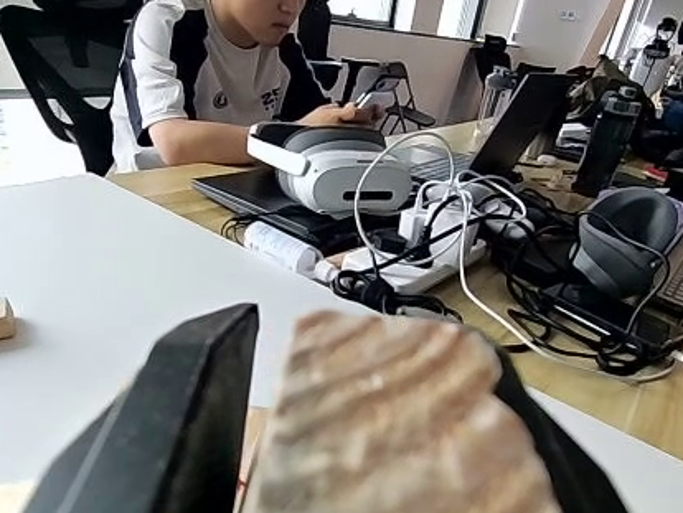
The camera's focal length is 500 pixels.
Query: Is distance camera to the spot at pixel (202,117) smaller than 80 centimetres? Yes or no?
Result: No
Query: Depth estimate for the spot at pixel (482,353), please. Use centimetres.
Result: 7.4 centimetres
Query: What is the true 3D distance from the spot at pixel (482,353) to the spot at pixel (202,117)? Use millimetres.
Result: 1086 millimetres
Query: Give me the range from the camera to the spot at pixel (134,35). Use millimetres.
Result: 976 millimetres
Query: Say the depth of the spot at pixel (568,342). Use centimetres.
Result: 52.1 centimetres
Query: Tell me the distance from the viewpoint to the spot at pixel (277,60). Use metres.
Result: 1.166 metres
